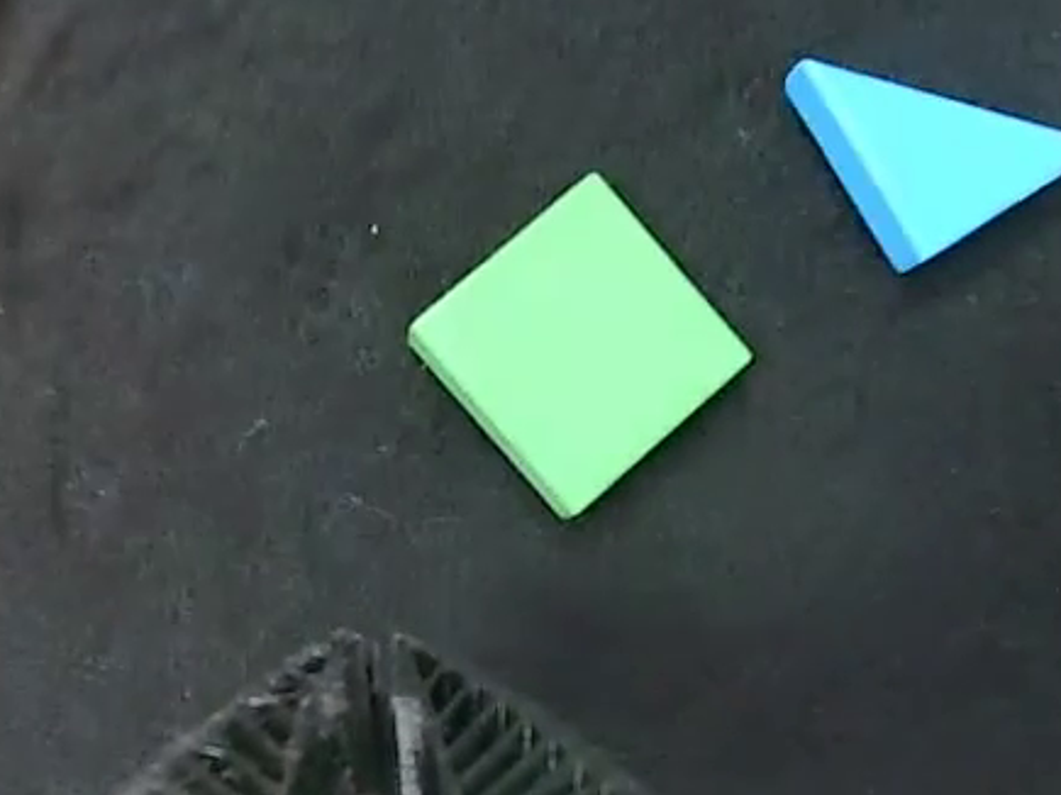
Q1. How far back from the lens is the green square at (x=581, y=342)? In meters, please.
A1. Roughly 0.155 meters

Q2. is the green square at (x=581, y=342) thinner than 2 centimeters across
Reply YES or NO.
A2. NO

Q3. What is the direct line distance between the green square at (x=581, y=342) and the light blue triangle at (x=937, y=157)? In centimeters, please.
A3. Roughly 6.1 centimeters

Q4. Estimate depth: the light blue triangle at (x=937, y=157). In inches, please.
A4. Roughly 6.4 inches

